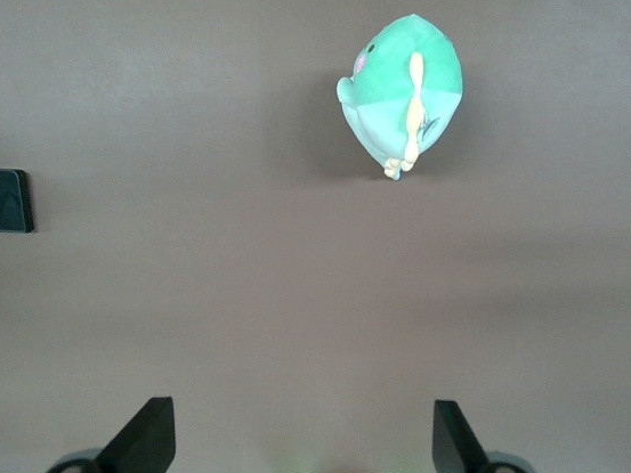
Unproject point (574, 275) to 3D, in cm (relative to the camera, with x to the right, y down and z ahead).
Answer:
(36.4, 5.4, 59.7)

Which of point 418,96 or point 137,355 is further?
point 137,355

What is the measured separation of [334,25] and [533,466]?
2.346 ft

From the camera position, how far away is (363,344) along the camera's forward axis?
2.094 ft

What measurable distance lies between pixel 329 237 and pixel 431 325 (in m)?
0.20

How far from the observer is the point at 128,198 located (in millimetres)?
609

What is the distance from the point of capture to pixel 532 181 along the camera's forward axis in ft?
1.88

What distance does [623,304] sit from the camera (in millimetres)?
602

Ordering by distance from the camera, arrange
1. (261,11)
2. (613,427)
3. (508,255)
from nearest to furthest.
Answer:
(261,11), (508,255), (613,427)

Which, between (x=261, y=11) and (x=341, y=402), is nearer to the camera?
(x=261, y=11)

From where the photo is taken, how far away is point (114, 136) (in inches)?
23.31

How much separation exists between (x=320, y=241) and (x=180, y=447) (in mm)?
403

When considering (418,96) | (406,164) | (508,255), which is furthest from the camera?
(508,255)

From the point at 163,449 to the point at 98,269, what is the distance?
554 mm

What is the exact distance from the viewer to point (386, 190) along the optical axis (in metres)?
0.59

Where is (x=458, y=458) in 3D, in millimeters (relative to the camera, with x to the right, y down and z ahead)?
(38, 59, 114)

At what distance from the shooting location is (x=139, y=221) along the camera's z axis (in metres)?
0.62

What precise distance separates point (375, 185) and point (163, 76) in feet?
1.00

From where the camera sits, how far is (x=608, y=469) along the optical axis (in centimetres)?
66.3

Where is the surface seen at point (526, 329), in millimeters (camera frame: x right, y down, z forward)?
(306, 136, 619)

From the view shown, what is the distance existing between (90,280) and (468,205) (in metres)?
0.54

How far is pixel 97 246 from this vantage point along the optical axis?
627 mm
